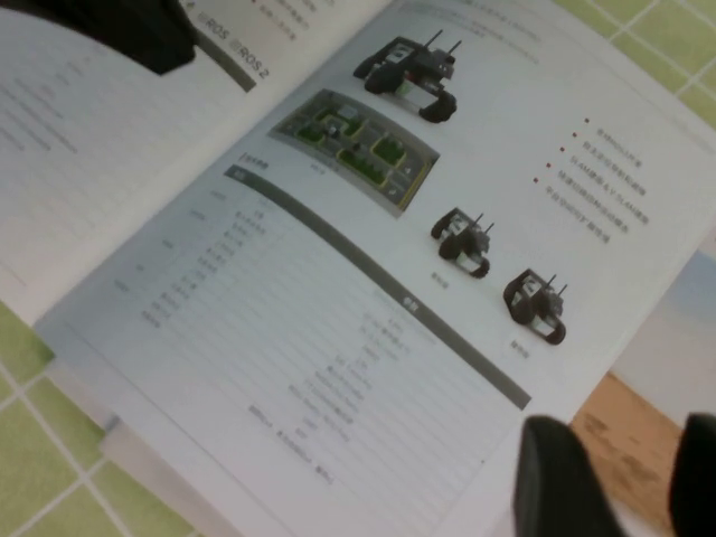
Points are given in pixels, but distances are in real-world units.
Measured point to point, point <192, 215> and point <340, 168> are 73 millimetres apart.
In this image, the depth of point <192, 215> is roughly 315 millimetres.
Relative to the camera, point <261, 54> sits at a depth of 346 millimetres.
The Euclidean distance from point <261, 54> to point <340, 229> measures 105 millimetres.
